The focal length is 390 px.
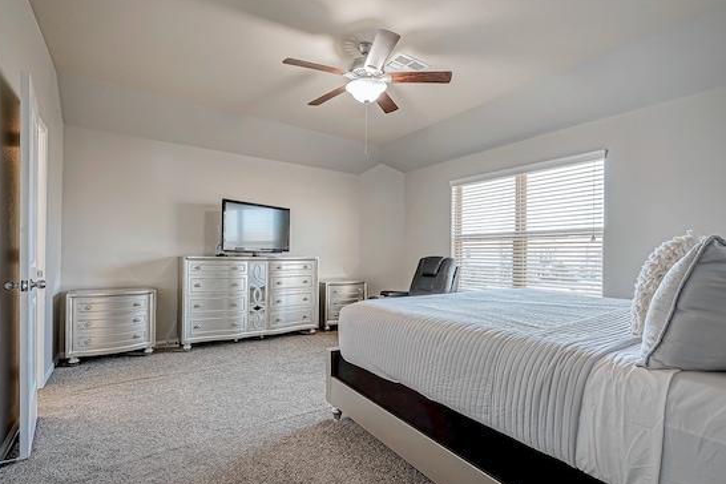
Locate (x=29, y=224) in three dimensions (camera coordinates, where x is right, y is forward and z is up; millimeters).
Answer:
(-1698, 1975, 93)

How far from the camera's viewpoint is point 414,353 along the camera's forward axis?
1811 millimetres

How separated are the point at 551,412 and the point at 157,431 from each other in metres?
2.18

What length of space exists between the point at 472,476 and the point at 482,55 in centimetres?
280

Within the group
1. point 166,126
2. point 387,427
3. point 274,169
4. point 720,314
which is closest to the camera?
point 720,314

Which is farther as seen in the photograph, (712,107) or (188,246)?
(188,246)

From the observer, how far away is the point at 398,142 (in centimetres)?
526

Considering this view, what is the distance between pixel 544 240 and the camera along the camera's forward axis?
13.5 feet

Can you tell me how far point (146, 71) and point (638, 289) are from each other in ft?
12.6

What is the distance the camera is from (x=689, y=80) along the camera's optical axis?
287 cm

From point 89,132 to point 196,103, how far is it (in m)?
1.17

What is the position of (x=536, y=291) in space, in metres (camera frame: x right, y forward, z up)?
(1.42, 3.17, -0.41)

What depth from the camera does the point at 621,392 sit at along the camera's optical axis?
3.61 ft

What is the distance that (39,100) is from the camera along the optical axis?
2.74 meters

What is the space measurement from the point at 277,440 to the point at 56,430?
133 cm

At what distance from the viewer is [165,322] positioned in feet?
14.6

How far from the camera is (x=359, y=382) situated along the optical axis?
2.23m

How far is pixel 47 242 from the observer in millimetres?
3221

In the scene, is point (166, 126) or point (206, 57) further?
point (166, 126)

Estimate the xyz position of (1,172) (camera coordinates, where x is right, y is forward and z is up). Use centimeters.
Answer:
(-188, 201, 36)

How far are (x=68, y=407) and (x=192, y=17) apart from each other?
2747mm

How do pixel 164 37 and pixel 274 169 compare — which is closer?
pixel 164 37

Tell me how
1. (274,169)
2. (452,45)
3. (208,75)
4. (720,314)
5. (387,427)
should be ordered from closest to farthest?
(720,314), (387,427), (452,45), (208,75), (274,169)
